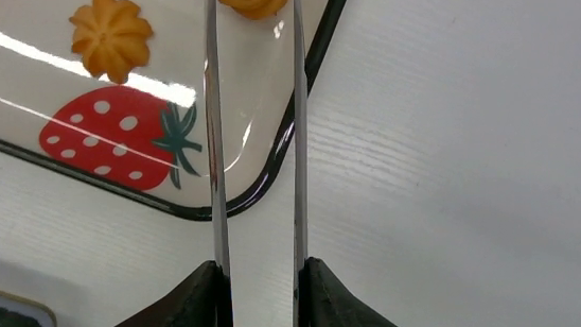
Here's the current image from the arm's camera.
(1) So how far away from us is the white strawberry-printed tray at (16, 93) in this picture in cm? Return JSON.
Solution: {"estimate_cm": 22.5}
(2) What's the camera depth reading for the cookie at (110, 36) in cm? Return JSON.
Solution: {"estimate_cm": 22.1}
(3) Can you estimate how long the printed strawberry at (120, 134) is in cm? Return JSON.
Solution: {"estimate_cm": 7.4}
